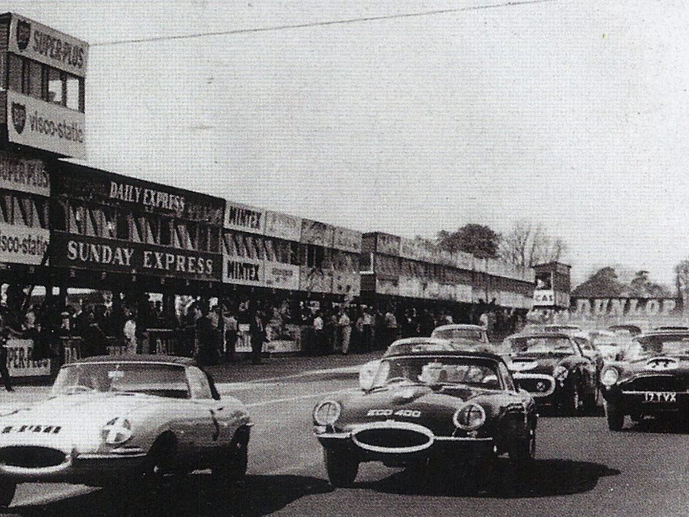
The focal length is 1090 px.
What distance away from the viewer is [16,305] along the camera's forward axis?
2422 cm

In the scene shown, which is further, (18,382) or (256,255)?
(256,255)

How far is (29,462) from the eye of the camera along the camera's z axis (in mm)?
7813

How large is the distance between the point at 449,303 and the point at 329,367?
3283 cm

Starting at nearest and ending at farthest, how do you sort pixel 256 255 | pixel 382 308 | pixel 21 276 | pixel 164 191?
pixel 21 276 → pixel 164 191 → pixel 256 255 → pixel 382 308

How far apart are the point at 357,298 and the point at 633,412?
34.2 metres

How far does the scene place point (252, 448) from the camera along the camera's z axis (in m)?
12.7

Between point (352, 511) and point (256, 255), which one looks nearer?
point (352, 511)

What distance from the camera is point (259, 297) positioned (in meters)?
38.9

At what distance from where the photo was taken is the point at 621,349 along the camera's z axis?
26.8 meters

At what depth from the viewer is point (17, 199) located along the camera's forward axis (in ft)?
81.2

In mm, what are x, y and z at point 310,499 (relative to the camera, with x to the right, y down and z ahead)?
(-274, 1957, 8819)

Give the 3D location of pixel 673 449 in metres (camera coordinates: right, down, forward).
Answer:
(3.82, 2.21, 12.63)

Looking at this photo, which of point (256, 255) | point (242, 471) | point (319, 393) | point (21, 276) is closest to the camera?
point (242, 471)

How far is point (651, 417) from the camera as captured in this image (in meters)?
17.3

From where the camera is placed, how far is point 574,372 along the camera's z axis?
56.5ft

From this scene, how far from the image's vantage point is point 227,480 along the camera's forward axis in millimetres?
9689

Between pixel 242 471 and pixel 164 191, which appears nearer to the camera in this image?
pixel 242 471

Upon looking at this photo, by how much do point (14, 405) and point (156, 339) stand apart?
19.7 metres

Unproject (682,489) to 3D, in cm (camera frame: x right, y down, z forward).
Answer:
(296, 202, 952)

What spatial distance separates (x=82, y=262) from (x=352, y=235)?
2197cm

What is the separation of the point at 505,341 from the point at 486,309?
51703mm

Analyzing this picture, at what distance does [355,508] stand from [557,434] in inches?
255
